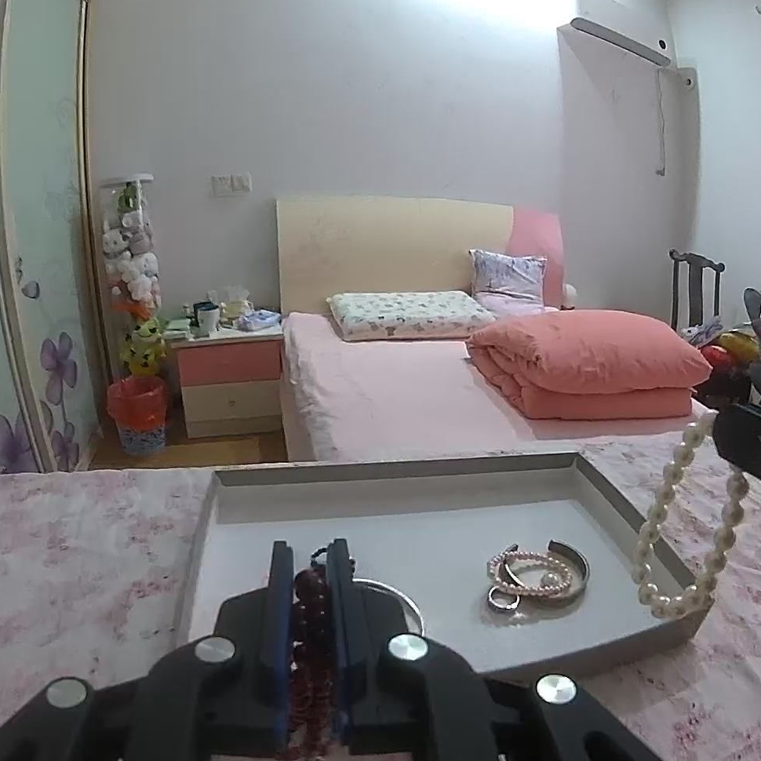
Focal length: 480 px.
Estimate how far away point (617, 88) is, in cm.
182.7
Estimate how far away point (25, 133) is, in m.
1.222
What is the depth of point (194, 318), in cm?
209.6
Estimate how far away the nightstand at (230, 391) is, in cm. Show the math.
Real size: about 46.7 cm
Endpoints: (224, 329), (235, 435)
Size in pixels = sqrt((235 - 224)^2 + (435 - 329)^2) = 107 px
Depth = focal length * real size / size in pixels = 480 * 46.7 / 107 = 209.5 cm
